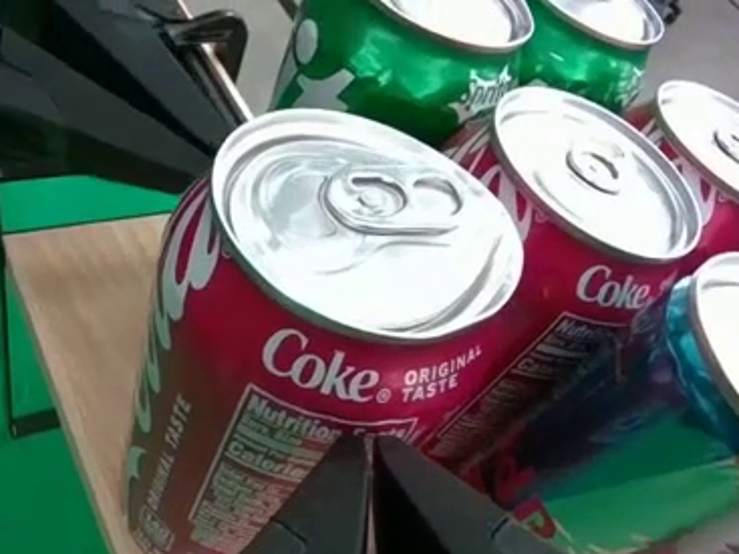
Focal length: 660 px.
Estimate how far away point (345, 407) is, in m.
0.105
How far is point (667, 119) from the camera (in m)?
0.174
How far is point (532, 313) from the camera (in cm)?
14.1
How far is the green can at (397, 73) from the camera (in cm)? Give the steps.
Physical span ≈ 6.3 cm
Edge pixels: (280, 73), (516, 73)
Span in pixels = 516 − 280 = 236 px
Distance = focal length × physical span ÷ span in pixels = 660 × 6.3 ÷ 236 = 17.6 cm
